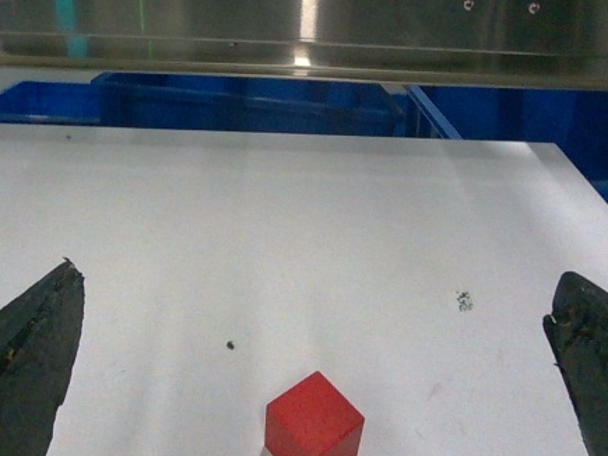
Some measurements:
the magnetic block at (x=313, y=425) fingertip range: 19 centimetres
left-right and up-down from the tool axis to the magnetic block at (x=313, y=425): 1 centimetre right; 17 centimetres down
